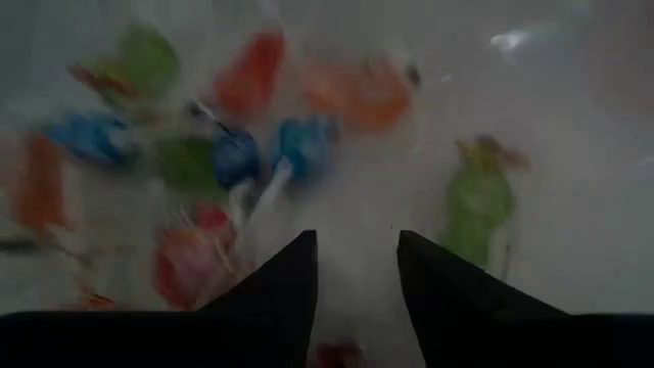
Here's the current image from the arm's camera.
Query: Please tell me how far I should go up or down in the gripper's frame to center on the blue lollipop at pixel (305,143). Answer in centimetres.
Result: 2.5 centimetres up
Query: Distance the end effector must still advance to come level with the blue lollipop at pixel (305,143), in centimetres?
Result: 3.2 centimetres
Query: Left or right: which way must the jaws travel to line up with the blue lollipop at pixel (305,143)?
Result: Left
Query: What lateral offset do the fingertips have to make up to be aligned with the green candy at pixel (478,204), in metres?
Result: 0.045 metres to the right
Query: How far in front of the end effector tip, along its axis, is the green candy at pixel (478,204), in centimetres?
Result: 1.8 centimetres
